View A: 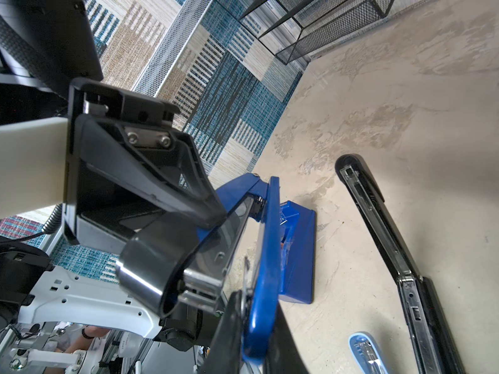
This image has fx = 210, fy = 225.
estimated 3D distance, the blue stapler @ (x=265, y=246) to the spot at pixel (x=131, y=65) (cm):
67.6
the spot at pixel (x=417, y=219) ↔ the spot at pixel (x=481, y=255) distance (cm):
6.5
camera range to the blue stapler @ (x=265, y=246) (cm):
9.3
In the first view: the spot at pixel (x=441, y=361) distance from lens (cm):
18.5
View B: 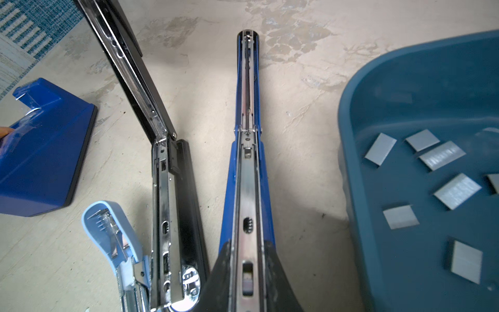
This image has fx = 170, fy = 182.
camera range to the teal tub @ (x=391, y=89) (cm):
12.6
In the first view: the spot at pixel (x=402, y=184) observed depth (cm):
29.6
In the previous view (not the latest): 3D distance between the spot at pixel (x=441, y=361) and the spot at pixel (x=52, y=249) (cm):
84.3
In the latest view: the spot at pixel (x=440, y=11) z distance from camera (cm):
19.7
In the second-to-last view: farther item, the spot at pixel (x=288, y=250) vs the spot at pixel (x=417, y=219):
spot at pixel (x=288, y=250)
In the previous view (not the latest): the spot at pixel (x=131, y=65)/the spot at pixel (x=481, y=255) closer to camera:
spot at pixel (x=481, y=255)
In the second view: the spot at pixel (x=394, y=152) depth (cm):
14.3
